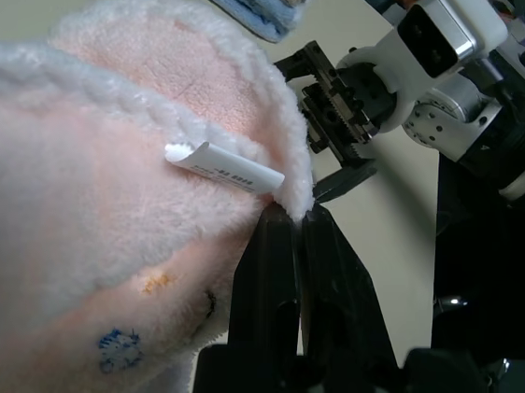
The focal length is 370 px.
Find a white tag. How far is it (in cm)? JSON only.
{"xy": [224, 165], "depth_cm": 15.5}
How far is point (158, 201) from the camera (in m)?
0.16
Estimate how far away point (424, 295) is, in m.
0.33
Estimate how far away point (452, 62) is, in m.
0.21
